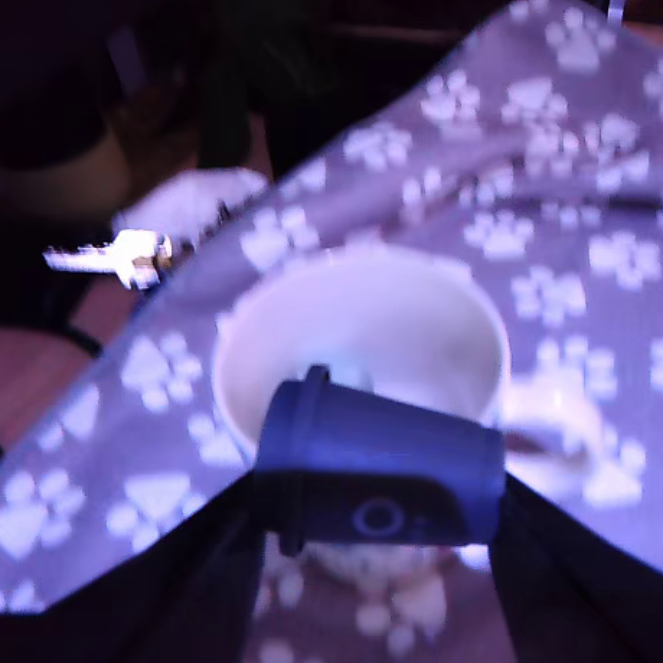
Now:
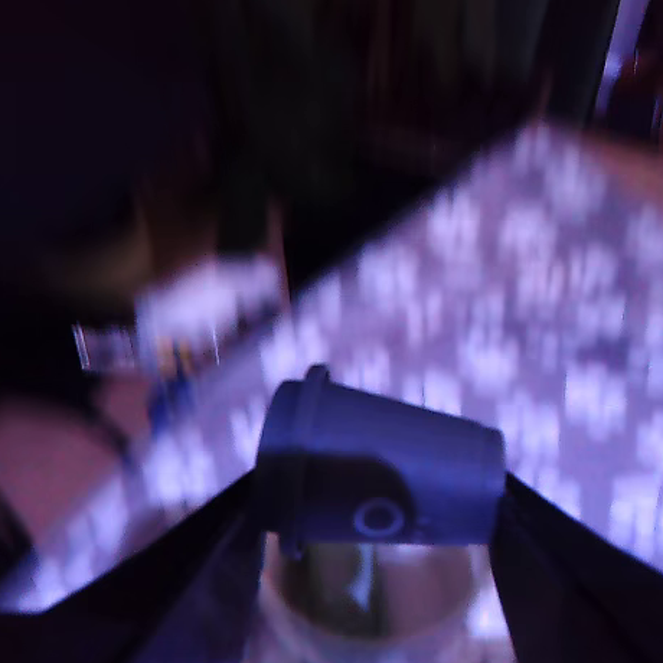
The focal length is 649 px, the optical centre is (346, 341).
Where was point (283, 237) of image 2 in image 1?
[268, 147]
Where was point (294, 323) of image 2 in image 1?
[278, 214]
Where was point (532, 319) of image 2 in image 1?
[546, 191]
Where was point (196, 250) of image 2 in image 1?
[178, 171]
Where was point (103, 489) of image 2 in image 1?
[79, 399]
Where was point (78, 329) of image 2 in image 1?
[51, 254]
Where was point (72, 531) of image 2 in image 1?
[46, 444]
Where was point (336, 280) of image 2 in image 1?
[322, 167]
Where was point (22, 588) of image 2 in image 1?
out of view
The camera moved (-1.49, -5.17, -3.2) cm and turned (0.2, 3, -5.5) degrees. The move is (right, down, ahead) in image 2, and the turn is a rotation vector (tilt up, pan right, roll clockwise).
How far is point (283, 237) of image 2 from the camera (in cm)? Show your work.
Same point in image 1: (268, 147)
Lens distortion: small
Without the rotation = (268, 147) rotated by (-0.2, -3, 5.5) degrees = (252, 140)
Disparity in y = 140 - 237 = -97 px
Pixels from centre = 140 - 341 = -201 px
Depth = (focal length × move down - pixels from centre × move ahead) / disparity = (649 × (-5.17) - (-201) × (-3.2)) / (-97) = (-3355.33 - 643.2) / (-97) = -3998.53 / (-97) = 41.2 cm
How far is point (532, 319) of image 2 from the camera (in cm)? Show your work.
Same point in image 1: (546, 191)
Lens distortion: small
Without the rotation = (546, 191) rotated by (-0.2, -3, 5.5) degrees = (522, 214)
Disparity in y = 214 - 319 = -105 px
Pixels from centre = 214 - 341 = -127 px
Depth = (focal length × move down - pixels from centre × move ahead) / disparity = (649 × (-5.17) - (-127) × (-3.2)) / (-105) = (-3355.33 - 406.4) / (-105) = -3761.73 / (-105) = 35.8 cm
